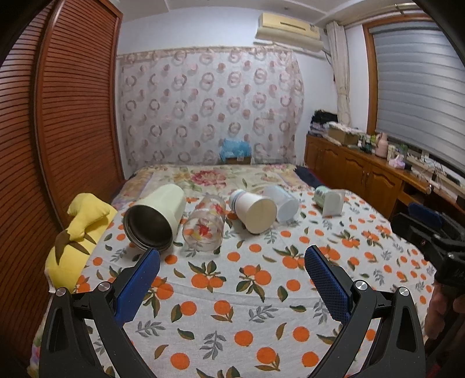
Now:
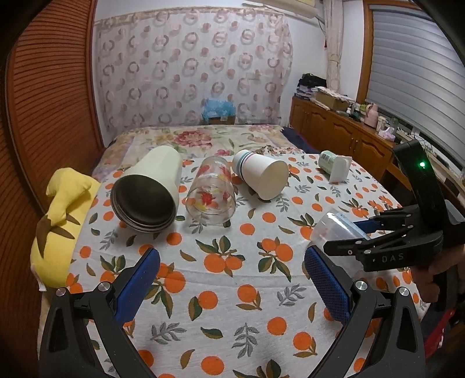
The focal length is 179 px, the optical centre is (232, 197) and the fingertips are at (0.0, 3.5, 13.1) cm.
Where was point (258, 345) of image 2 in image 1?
[223, 351]
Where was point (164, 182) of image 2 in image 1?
[165, 213]
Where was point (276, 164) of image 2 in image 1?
[262, 201]
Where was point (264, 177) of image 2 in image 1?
[250, 213]
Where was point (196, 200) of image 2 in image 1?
[195, 231]
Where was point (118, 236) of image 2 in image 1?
[126, 253]
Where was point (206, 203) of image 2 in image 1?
[202, 234]
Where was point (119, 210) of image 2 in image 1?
[129, 232]
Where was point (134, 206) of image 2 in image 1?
[142, 231]
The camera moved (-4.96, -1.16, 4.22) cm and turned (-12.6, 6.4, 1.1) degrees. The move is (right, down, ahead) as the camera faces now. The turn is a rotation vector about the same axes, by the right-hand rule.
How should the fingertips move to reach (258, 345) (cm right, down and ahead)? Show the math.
Same point in image 1: (223, 351)
Lens distortion: significant, but it mostly cancels in the depth
Without the rotation = (223, 351) rotated by (12.6, -6.4, -1.1) degrees = (208, 294)
Shift in y = 294 − 345 = -51 px
Pixels from centre = 294 − 197 = 97 px
Depth = (focal length × move down − pixels from centre × move ahead) / shift = (179 × (-1.16) − 97 × 4.22) / (-51) = (-207.64 − 409.34) / (-51) = -616.98 / (-51) = 12.1 cm
Right of the camera ≈ 2.4 cm
Down from the camera ≈ 13.5 cm
From the fingertips = (right, down, depth) − fingertips = (2.4, 13.5, 12.1) − (0.0, 3.5, 13.1) = (2.4, 10.0, -1.0) cm
If I closed now, would that point be between the fingertips? no
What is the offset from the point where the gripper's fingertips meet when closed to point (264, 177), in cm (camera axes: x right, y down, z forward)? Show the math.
Same point in image 1: (250, 213)
Lens distortion: small
Without the rotation = (250, 213) rotated by (12.6, -6.4, -1.1) degrees = (230, 173)
Shift in x = 230 − 264 = -34 px
Pixels from centre = 230 − 232 = -2 px
Depth = (focal length × move right − pixels from centre × move ahead) / shift = (179 × (-4.96) − (-2) × 4.22) / (-34) = (-887.84 − (-8.44)) / (-34) = -879.4 / (-34) = 25.9 cm
Right of the camera ≈ 4.8 cm
Down from the camera ≈ -2.9 cm
From the fingertips = (right, down, depth) − fingertips = (4.8, -2.9, 25.9) − (0.0, 3.5, 13.1) = (4.8, -6.4, 12.8) cm
If I closed now, would that point be between the fingertips? no
